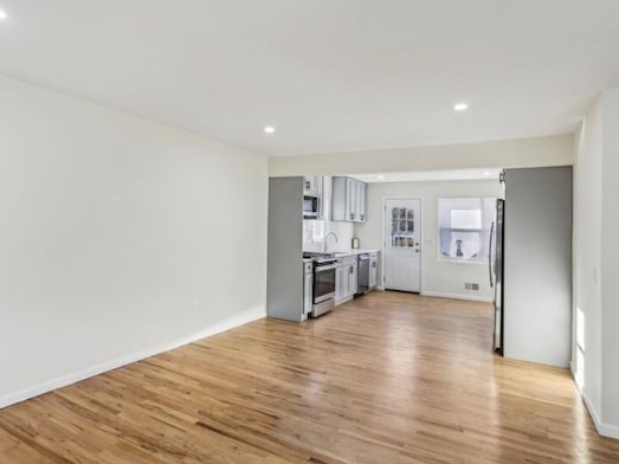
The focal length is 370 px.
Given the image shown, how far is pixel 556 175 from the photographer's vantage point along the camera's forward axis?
4.13 metres

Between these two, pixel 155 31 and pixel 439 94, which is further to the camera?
pixel 439 94

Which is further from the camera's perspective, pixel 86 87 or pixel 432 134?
pixel 432 134

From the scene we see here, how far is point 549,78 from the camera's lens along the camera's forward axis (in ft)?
8.64

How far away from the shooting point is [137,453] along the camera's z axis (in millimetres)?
2259

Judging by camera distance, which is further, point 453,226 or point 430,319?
point 453,226

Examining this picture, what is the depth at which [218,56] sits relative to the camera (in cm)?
230

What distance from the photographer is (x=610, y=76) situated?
2583 mm

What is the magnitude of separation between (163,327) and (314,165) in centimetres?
297

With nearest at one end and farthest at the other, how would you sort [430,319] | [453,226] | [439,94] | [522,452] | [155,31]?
[155,31] < [522,452] < [439,94] < [430,319] < [453,226]

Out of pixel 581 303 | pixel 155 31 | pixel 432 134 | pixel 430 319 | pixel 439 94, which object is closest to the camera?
pixel 155 31

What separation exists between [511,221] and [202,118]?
352 cm

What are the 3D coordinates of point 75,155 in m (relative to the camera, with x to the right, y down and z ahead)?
(-2.04, -0.67, 3.11)

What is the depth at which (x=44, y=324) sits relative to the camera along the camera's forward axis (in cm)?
292

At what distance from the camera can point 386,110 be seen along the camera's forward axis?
11.1 ft

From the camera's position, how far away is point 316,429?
2639 mm

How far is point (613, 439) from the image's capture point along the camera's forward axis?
8.93 ft

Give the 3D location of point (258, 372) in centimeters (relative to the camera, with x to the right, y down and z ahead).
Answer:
(-50, 135, 361)

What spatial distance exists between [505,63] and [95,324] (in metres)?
3.83

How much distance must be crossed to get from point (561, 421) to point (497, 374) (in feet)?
2.93

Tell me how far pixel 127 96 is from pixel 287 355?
3.00 metres

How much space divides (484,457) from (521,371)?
188 cm

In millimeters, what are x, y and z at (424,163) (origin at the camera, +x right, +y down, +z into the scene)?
(1425, -855, 4749)
